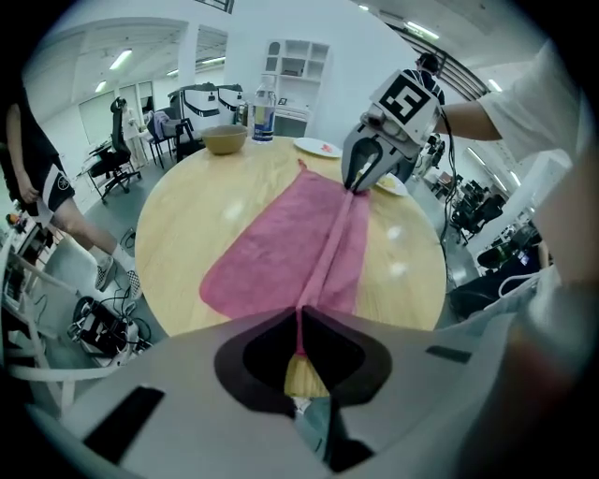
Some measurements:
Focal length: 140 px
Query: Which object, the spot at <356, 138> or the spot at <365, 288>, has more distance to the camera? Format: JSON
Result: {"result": "spot at <356, 138>"}
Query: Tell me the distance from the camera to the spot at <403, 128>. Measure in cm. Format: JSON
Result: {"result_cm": 13.4}
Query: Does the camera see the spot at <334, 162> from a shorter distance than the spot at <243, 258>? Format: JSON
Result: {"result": false}
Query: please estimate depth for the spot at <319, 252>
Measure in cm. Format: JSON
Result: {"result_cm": 15.7}
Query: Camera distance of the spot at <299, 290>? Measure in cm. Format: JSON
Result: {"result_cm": 12.6}
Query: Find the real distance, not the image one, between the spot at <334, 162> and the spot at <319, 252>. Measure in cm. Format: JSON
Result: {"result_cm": 28.7}
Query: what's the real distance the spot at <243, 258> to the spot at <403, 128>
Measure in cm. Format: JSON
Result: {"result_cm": 25.9}
